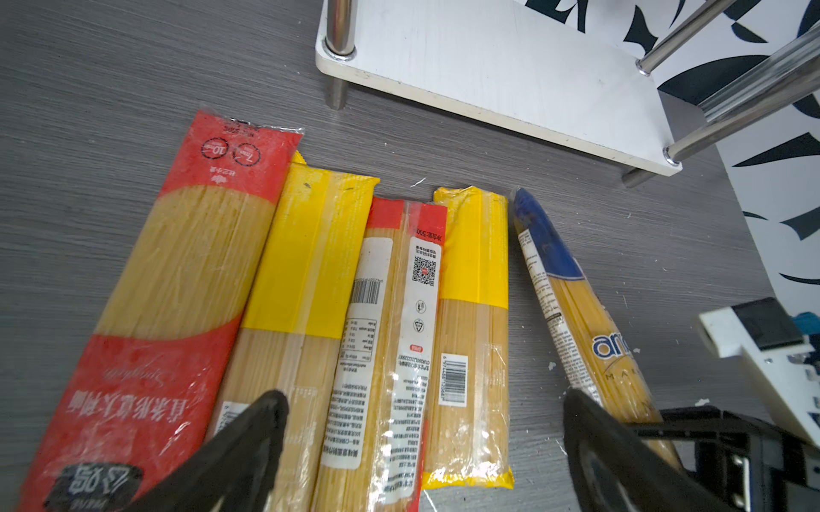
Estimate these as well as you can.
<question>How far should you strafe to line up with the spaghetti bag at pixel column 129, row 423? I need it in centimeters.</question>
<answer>My estimate is 17.1 cm left.</answer>
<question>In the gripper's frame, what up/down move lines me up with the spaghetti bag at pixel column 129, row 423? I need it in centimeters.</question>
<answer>Move 7.7 cm down.</answer>
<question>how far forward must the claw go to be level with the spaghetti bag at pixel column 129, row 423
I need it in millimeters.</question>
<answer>Close to 49 mm.</answer>
